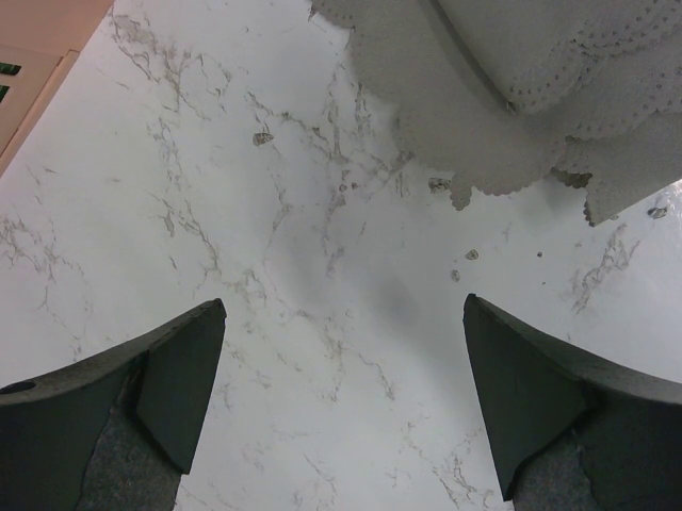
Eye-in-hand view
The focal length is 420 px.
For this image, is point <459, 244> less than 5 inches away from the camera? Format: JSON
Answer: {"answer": false}
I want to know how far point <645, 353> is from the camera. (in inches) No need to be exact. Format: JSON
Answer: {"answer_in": 7}
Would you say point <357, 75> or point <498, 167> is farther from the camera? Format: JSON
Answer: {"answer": "point <357, 75>"}
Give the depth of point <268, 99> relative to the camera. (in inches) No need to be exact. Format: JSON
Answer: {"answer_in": 7}
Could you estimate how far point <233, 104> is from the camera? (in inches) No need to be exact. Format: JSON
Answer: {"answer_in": 8}
